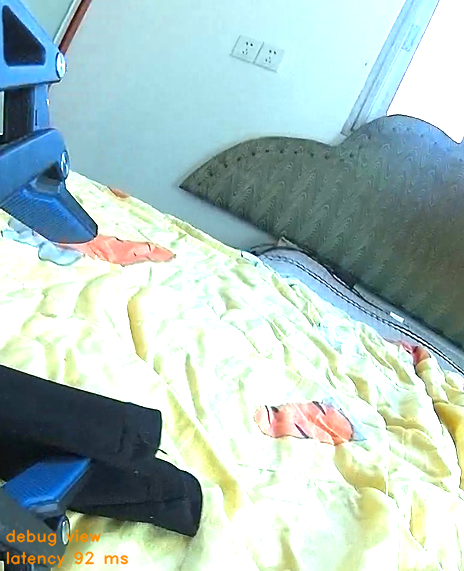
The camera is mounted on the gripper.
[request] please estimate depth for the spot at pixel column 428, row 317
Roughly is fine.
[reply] 1.3 m.
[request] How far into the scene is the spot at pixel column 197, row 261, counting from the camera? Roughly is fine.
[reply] 0.6 m.
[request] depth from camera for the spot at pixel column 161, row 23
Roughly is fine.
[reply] 1.5 m.
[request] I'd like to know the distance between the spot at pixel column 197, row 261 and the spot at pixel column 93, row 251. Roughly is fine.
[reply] 0.2 m.
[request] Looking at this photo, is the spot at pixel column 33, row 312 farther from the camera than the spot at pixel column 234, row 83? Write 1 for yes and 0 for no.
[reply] 0
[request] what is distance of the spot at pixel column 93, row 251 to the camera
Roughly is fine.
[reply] 0.4 m.
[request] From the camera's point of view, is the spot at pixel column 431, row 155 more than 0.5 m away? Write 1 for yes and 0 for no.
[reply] 1
